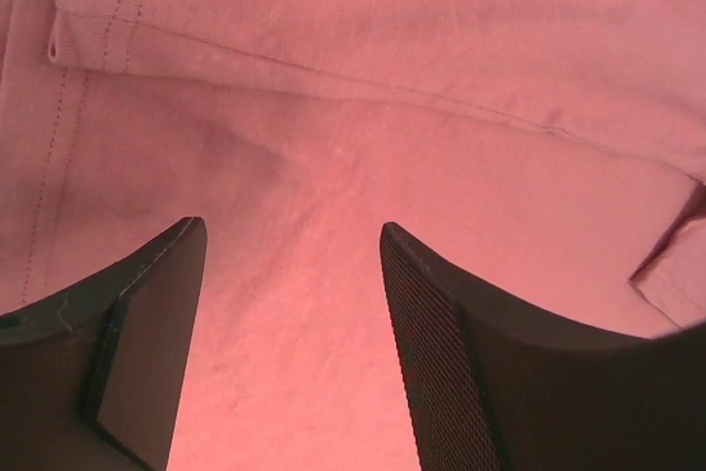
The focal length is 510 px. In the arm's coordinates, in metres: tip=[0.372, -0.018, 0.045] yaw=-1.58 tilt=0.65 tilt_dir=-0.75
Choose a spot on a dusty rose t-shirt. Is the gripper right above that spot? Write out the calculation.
Dusty rose t-shirt: pixel (298, 52)
Where the gripper would land: (252, 193)
Error right in the picture ~ 0.013 m
Error up in the picture ~ 0.048 m
Picture right, in the arm's axes = (cos(yaw), sin(yaw)) = (cos(-1.58), sin(-1.58)) = (-0.009, -1.000)
Picture up, in the arm's axes = (-sin(yaw), cos(yaw)) = (1.000, -0.009)
Move = error right * picture right + error up * picture up = 0.013 * (-0.009, -1.000) + 0.048 * (1.000, -0.009) = (0.048, -0.013) m
Goal = tip + move = (0.372, -0.018) + (0.048, -0.013) = (0.420, -0.031) m
Length of the move = sqrt(0.048**2 + (-0.013)**2) = 0.050 m
Lined up (within 0.02 m)? 0.050 >= 0.02, so no
